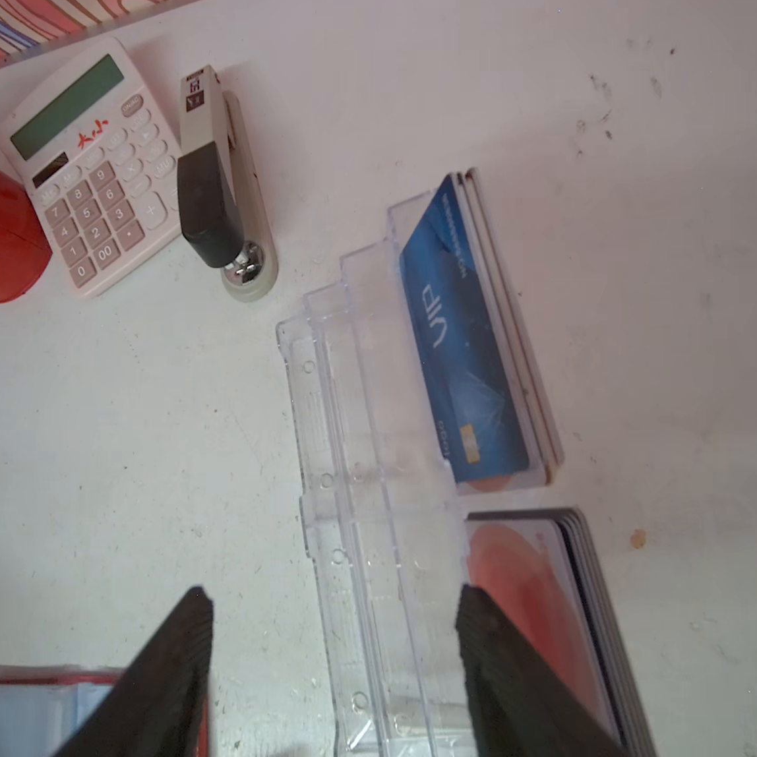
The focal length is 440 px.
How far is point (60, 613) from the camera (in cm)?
27.5
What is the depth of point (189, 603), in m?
0.089
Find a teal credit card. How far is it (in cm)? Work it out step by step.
Pixel: (461, 365)
Edges: (425, 212), (491, 477)
Apparent span = √((491 − 425)² + (477 − 212)²) = 273 px
Real span ≈ 8.5 cm
Distance from the camera = focal length × real span / apparent span = 440 × 8.5 / 273 = 13.7 cm
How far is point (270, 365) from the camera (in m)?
0.270
